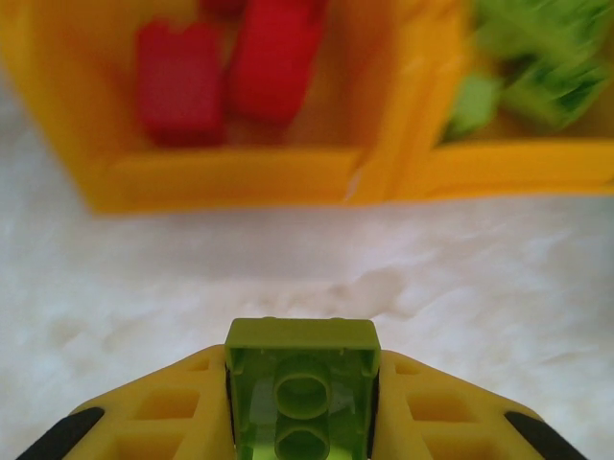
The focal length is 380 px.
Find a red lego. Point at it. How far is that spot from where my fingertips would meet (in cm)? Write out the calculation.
Where the fingertips would meet: at (303, 370), depth ≈ 9.4 cm
Red lego: at (179, 80), depth ≈ 14.5 cm
Forward = object depth - fingertip depth = 14.5 - 9.4 = 5.1 cm
Right of the fingertips ≈ -4.8 cm
Down from the fingertips ≈ -9.3 cm
Straight-line distance = √(forward² + right² + down²) = √(5.1² + (-4.8)² + (-9.3)²) = 11.6 cm
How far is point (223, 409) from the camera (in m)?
0.064
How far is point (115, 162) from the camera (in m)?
0.133
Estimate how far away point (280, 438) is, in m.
0.081
